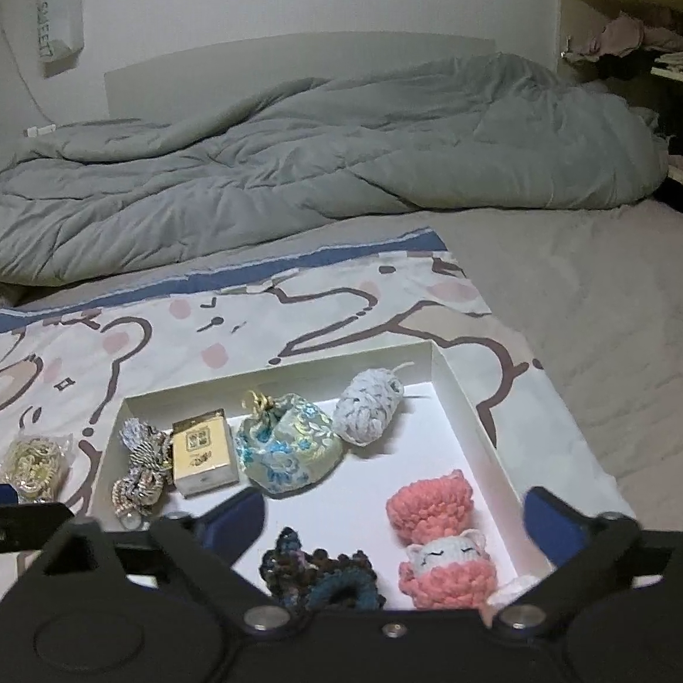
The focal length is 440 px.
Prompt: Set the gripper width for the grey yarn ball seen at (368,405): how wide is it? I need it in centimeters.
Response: 4.7 centimeters

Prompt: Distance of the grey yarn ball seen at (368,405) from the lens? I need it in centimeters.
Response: 36.4 centimeters

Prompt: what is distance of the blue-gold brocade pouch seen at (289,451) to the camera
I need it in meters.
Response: 0.341 meters

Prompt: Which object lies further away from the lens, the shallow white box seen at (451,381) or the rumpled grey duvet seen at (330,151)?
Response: The rumpled grey duvet

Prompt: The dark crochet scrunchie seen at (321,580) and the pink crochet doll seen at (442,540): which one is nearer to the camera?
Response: The dark crochet scrunchie

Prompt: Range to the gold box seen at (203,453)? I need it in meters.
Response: 0.343 meters

